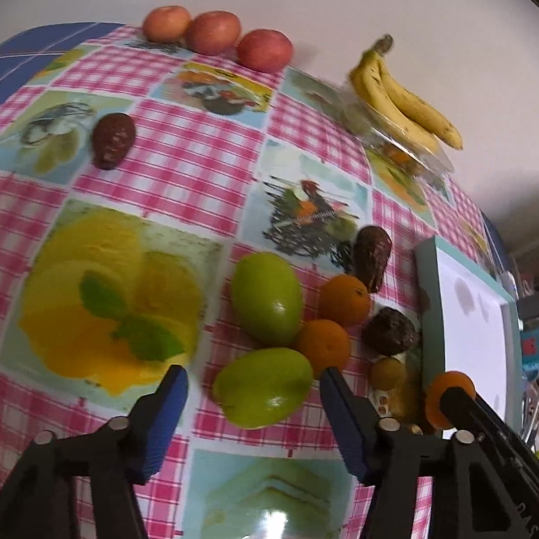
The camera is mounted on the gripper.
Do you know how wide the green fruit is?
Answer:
48 millimetres
